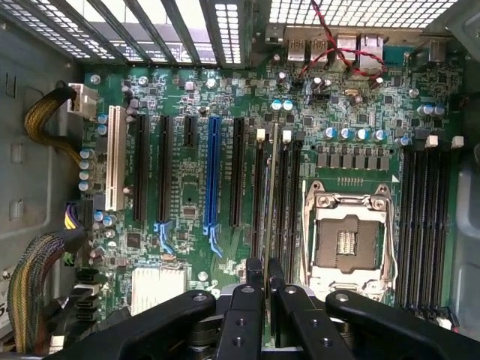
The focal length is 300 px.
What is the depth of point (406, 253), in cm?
24.4
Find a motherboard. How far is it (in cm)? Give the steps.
Location: (320, 170)
Endpoints: (78, 185), (456, 177)
Apparent size = sqrt((456 - 78)**2 + (185 - 177)**2) = 378 px
Actual size ~ 31.5 cm
Distance = focal length * actual size / apparent size = 300 * 31.5 / 378 = 25.0 cm
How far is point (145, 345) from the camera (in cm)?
8.1
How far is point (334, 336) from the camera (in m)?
0.078
